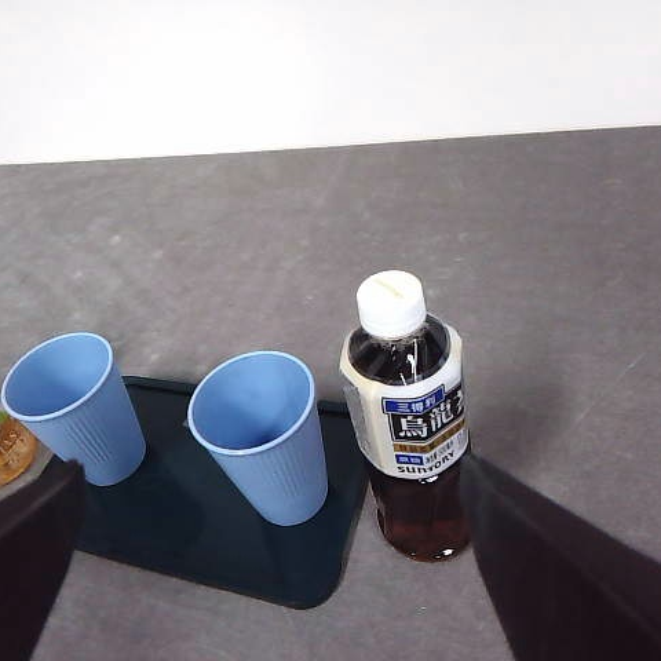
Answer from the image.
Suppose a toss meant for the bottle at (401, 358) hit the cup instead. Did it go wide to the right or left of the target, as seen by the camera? left
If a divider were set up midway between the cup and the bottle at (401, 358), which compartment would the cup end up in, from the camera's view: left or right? left
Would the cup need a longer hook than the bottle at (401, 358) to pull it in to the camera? yes
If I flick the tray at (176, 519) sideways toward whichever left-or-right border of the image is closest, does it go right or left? left
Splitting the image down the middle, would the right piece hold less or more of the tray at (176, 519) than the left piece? less
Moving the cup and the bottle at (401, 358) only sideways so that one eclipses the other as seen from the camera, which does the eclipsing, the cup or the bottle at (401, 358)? the bottle
